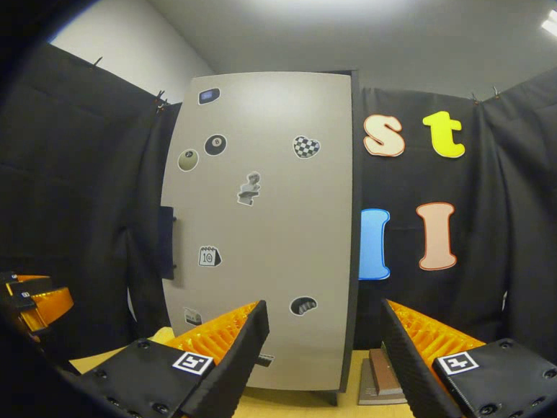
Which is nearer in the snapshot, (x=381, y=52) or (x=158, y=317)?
(x=158, y=317)

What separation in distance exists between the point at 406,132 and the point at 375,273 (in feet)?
2.251

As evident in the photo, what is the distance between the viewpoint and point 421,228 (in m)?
0.758

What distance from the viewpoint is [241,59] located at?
1.689m

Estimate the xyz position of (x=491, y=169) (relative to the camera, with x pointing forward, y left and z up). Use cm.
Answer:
(65.6, -89.5, 20.2)

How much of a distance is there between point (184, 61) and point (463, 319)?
2743mm

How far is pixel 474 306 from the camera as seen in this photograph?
0.584 metres

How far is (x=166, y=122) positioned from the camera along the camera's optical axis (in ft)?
3.222

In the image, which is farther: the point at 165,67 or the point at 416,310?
the point at 165,67

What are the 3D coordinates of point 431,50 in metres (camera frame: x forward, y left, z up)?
(1.133, -1.151, 1.522)

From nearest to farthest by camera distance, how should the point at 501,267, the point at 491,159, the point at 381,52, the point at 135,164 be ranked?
1. the point at 501,267
2. the point at 491,159
3. the point at 135,164
4. the point at 381,52

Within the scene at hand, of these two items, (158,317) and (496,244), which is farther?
(158,317)

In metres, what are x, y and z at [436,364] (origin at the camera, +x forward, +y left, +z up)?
(0.053, -0.056, -0.070)

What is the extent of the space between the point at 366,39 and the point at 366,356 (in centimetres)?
230.1

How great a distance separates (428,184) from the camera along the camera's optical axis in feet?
2.552

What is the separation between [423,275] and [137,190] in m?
1.253

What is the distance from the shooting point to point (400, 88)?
3.123 ft

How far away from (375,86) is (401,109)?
9.44 inches

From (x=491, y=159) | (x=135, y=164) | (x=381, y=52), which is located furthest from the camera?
(x=381, y=52)

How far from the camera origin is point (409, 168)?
81.0 cm

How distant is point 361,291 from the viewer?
2.568 ft

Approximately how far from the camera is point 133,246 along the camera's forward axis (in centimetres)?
81.8

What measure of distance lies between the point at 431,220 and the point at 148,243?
1.143 m
